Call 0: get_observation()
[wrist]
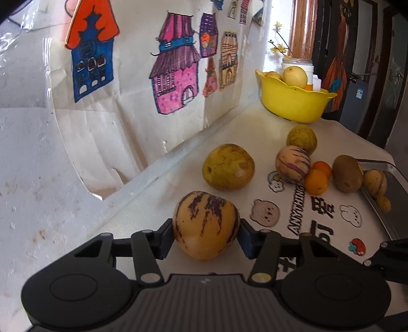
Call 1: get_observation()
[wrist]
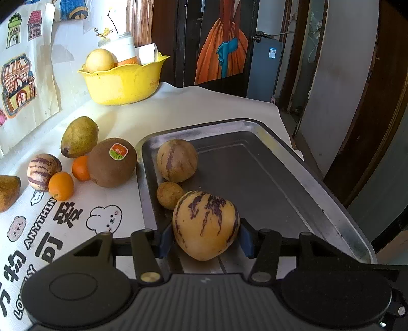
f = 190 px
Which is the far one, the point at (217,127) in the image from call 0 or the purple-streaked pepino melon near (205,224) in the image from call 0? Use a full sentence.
Out of the point at (217,127) in the image from call 0 and the purple-streaked pepino melon near (205,224) in the image from call 0, the one further from the camera is the point at (217,127) in the image from call 0.
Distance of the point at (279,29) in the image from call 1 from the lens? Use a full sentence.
The camera is separated from the point at (279,29) in the image from call 1 by 155.8 cm.
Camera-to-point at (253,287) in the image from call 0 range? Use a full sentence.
Along the camera's viewing axis, the point at (253,287) in the image from call 0 is 5.2 cm out.
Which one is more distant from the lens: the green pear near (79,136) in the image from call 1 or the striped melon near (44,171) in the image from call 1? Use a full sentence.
Measured from the camera, the farther of the green pear near (79,136) in the image from call 1 and the striped melon near (44,171) in the image from call 1 is the green pear.
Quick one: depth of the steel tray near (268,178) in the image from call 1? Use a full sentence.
The distance between the camera and the steel tray near (268,178) in the image from call 1 comes out to 22.5 cm.
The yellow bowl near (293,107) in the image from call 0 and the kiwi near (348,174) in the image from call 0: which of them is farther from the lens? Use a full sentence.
Checking the yellow bowl near (293,107) in the image from call 0 against the kiwi near (348,174) in the image from call 0, the farther from the camera turns out to be the yellow bowl.
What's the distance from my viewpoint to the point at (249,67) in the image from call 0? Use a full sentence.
The depth at the point at (249,67) in the image from call 0 is 38.7 cm.
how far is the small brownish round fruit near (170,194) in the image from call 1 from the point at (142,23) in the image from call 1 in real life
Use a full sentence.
The distance of the point at (142,23) in the image from call 1 from the small brownish round fruit near (170,194) in the image from call 1 is about 47.2 cm.
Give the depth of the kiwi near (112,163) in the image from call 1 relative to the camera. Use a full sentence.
The camera is separated from the kiwi near (112,163) in the image from call 1 by 17.6 cm.
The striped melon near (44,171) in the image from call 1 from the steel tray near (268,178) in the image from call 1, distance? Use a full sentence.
The Euclidean distance from the striped melon near (44,171) in the image from call 1 to the steel tray near (268,178) in the image from call 1 measures 27.2 cm.
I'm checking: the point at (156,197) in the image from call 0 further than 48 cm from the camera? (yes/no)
No.
